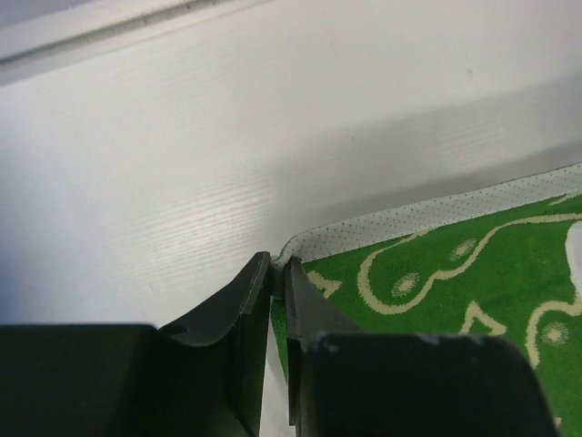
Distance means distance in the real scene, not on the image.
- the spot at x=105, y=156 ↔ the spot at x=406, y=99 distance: 23.1 centimeters
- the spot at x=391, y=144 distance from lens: 27.0 centimeters
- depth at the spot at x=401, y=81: 26.8 centimeters
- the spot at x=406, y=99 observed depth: 26.9 centimeters
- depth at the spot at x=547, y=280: 25.2 centimeters
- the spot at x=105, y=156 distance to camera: 26.7 centimeters
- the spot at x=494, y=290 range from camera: 25.0 centimeters
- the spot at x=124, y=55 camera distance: 26.5 centimeters
